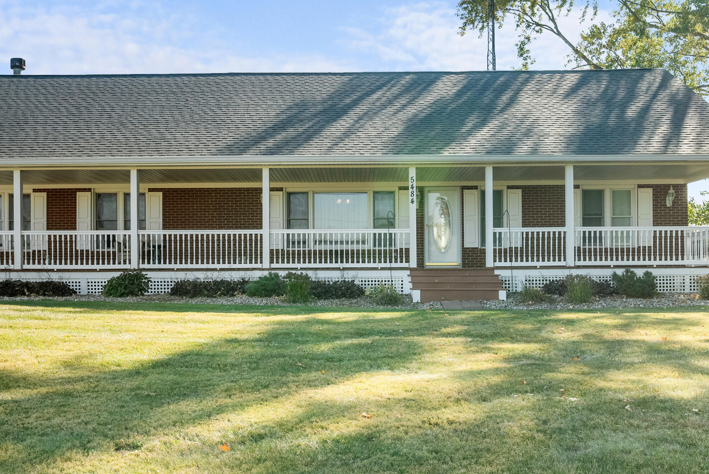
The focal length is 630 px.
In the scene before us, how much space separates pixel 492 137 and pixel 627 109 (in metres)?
4.55

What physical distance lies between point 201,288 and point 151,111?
634 cm

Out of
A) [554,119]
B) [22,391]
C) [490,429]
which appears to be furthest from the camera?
[554,119]

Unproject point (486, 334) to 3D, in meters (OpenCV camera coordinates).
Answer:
(1.83, 1.34, 8.61)

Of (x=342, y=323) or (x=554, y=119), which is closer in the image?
(x=342, y=323)

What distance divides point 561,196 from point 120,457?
57.1 ft

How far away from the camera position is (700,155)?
15.8 meters

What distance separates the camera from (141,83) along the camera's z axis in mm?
20475

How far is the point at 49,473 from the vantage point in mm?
3588

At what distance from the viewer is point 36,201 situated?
65.3 ft

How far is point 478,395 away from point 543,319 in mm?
5554

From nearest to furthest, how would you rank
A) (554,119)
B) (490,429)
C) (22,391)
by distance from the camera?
(490,429) → (22,391) → (554,119)

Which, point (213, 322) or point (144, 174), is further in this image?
point (144, 174)

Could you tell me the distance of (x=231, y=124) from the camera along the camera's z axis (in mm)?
17869

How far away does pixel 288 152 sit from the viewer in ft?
53.2

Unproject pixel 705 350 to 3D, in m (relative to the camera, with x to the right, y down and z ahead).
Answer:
(4.19, 1.36, 7.44)

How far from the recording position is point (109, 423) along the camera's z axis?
4545 millimetres

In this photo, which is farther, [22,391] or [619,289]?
[619,289]

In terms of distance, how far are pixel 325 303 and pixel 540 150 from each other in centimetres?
683

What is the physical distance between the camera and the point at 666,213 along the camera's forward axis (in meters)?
19.5

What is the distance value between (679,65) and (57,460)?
26097 mm

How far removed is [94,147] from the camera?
655 inches

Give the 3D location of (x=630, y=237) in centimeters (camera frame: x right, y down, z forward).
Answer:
(803, 2, 1838)
